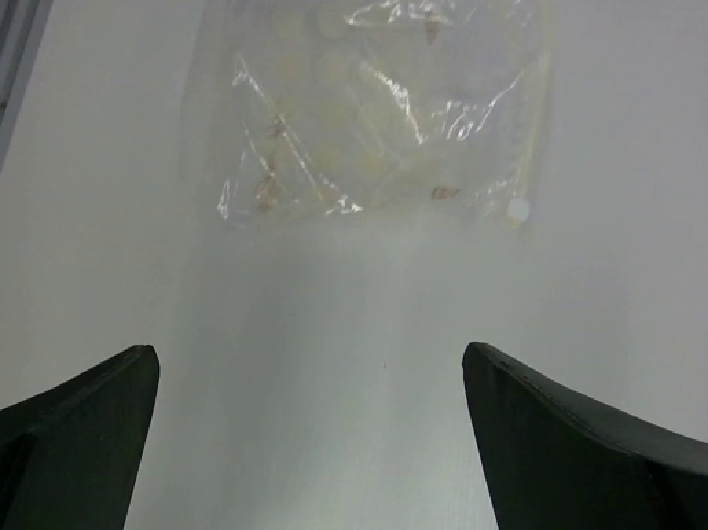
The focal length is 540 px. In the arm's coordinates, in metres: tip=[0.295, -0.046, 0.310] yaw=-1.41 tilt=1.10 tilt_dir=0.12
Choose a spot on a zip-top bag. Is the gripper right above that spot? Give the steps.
Zip-top bag: pixel (388, 96)
Where the gripper would land: (283, 395)
Gap right in the picture ≈ 0.092 m
Gap up in the picture ≈ 0.269 m
Picture right, in the arm's axes = (cos(yaw), sin(yaw)) = (cos(-1.41), sin(-1.41)) = (0.160, -0.987)
Picture up, in the arm's axes = (-sin(yaw), cos(yaw)) = (0.987, 0.160)
Move = gap right * picture right + gap up * picture up = 0.092 * (0.160, -0.987) + 0.269 * (0.987, 0.160) = (0.280, -0.048) m
New position = tip + move = (0.295, -0.046) + (0.280, -0.048) = (0.575, -0.094) m
Distance to move = sqrt(0.280^2 + (-0.048)^2) = 0.284 m
Lined up (within 0.02 m)? 0.284 >= 0.02, so no
